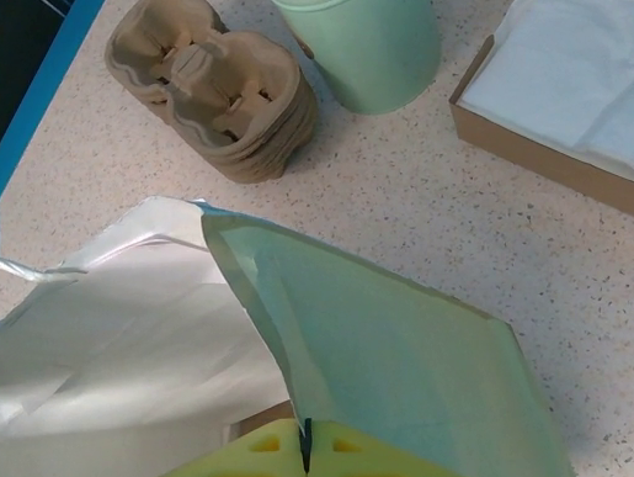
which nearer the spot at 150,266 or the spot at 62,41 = spot at 150,266
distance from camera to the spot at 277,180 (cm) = 46
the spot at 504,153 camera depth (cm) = 37
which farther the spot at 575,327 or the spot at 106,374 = spot at 575,327
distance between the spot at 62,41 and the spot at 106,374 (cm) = 67
